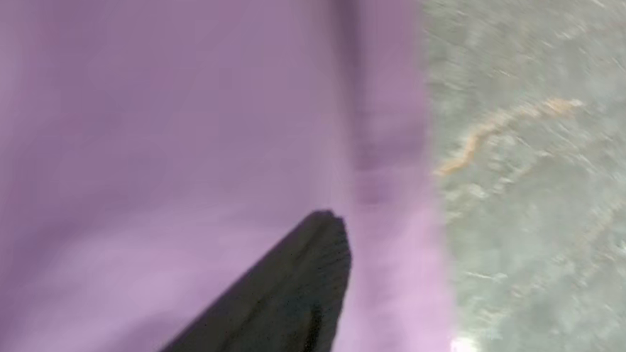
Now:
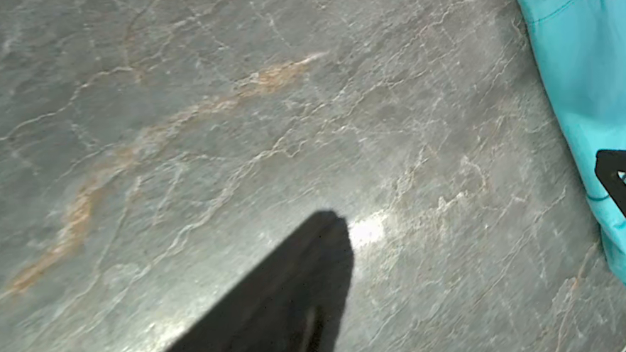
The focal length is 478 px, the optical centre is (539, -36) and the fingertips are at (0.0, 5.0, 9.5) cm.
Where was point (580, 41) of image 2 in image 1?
out of view
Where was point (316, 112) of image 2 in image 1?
[572, 139]
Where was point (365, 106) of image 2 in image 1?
[595, 148]
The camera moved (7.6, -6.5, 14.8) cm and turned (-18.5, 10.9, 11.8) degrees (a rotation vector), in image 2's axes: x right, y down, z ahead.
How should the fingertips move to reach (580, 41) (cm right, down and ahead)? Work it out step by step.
Match in image 1: out of view, so can't triangulate
Depth by eye ≈ 33.8 cm
Right of the camera ≈ 2.9 cm
Down from the camera ≈ 5.1 cm
From the fingertips = (right, down, depth) - fingertips = (2.9, 5.1, 33.8) - (0.0, 5.0, 9.5) = (2.9, 0.1, 24.3) cm
Would closing now pinch that exact spot? no
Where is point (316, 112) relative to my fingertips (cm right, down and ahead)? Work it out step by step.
Match in image 1: (572, 139)
Lens distortion: small
Corrected for the turn = (572, 139) rotated by (18.5, -10.9, -11.8) degrees = (499, -23)
Parallax in x = 499 - 316 = 183 px
Pixels from centre = 499 - 539 = -40 px
Depth = (focal length * move right - pixels from centre * move ahead) / parallax = (478 * 7.6 - (-40) * 14.8) / 183 = (3632.8 - (-592)) / 183 = 4224.8 / 183 = 23.1 cm
Right of the camera ≈ -10.8 cm
Down from the camera ≈ 6.7 cm
From the fingertips = (right, down, depth) - fingertips = (-10.8, 6.7, 23.1) - (0.0, 5.0, 9.5) = (-10.8, 1.7, 13.6) cm
Would closing now pinch that exact spot? no
